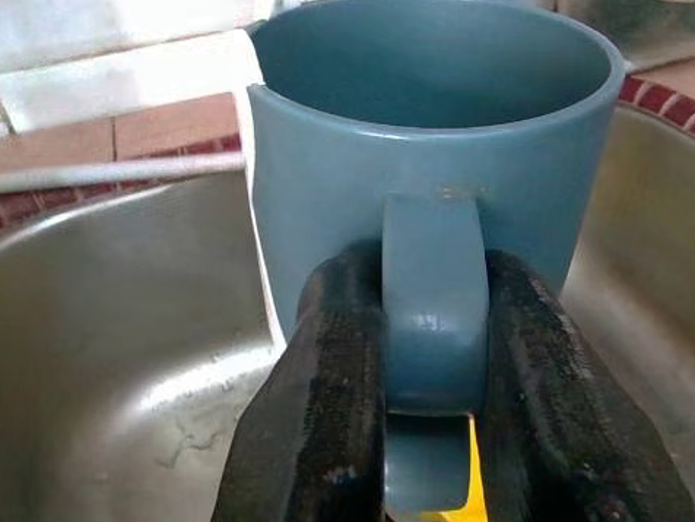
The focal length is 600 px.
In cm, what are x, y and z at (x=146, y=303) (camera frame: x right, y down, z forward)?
(-11.5, 2.4, 34.4)

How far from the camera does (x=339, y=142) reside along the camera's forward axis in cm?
9.3

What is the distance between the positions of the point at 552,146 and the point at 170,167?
250 mm

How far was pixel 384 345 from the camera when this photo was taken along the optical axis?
0.076 metres

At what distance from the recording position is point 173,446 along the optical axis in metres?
0.359

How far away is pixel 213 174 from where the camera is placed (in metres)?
0.317

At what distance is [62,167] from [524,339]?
294 mm

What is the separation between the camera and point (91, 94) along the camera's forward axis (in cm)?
35.6

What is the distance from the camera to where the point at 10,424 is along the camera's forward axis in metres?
0.294

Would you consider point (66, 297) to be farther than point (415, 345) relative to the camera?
Yes

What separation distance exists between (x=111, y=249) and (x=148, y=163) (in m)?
0.051

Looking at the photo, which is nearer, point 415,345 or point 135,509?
point 415,345

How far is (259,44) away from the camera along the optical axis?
13.0 cm

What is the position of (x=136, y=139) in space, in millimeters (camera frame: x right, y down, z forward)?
(-121, -70, 340)

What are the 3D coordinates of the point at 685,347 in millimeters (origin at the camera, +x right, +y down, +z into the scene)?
(208, 53, 350)

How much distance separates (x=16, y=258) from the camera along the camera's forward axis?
0.292m

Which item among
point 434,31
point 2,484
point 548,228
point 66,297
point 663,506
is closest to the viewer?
point 663,506

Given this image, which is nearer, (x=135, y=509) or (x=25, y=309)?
(x=25, y=309)

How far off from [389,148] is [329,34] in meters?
0.075

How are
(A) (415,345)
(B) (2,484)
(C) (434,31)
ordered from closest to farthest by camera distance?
(A) (415,345) < (C) (434,31) < (B) (2,484)

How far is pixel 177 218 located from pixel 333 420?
0.280m

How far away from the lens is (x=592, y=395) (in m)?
0.063

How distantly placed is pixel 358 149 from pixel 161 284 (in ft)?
0.902
